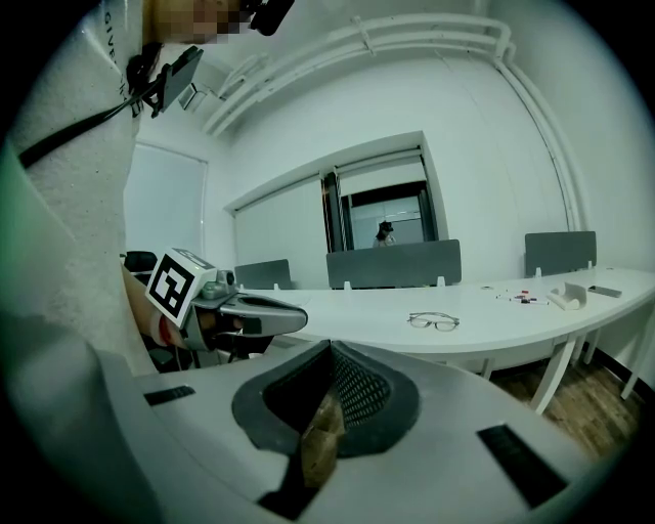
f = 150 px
Quick one: depth of point x=356, y=289?
about 100.3 centimeters

Range to point x=364, y=210?
about 153.2 centimeters

Under 200 centimeters from the camera, point x=378, y=165?
yes

How distant is point x=423, y=295 from point x=356, y=289?
about 42.7 centimeters

